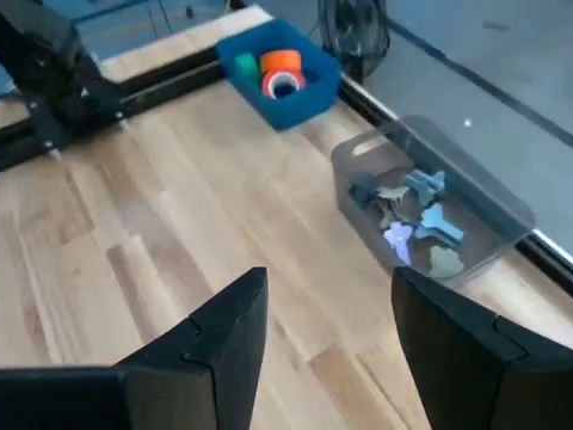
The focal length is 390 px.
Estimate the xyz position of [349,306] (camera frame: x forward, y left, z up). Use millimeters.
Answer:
(422, -69, -100)

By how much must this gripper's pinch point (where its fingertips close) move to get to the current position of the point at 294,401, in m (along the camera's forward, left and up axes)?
(0.262, 0.006, -0.160)

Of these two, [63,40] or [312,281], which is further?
[63,40]

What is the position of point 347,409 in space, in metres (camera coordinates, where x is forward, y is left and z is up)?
(0.363, -0.058, -0.183)

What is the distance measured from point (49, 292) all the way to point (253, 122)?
1.169 ft

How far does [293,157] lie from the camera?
1.829 feet

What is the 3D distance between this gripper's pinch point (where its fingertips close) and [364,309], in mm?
329

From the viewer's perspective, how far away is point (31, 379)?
0.036 metres

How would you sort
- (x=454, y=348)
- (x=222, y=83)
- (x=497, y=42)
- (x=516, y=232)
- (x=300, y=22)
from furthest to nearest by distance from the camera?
(x=300, y=22), (x=497, y=42), (x=222, y=83), (x=516, y=232), (x=454, y=348)

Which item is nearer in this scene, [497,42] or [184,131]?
[184,131]

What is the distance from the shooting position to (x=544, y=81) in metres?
1.926

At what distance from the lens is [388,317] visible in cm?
41.1

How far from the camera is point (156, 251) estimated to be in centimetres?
48.1

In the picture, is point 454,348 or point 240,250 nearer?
point 454,348

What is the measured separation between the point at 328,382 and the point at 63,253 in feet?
1.168

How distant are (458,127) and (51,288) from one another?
1770 millimetres

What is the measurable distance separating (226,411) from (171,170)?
0.524m

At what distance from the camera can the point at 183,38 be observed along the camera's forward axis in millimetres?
753

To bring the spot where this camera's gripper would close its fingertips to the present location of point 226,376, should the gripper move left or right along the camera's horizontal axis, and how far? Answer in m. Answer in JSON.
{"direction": "left", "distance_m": 0.024}

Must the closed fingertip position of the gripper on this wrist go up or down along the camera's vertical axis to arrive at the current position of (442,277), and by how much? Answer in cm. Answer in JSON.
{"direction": "down", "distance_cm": 4.4}

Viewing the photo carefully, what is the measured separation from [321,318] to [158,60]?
565 millimetres

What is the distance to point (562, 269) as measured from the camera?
0.411 metres

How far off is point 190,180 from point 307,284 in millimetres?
227

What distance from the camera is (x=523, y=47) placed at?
6.926 feet

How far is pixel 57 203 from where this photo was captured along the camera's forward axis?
1.758ft

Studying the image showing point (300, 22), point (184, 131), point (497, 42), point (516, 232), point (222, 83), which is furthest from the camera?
point (300, 22)

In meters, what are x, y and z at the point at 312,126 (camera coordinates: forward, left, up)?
(0.592, -0.040, 0.135)
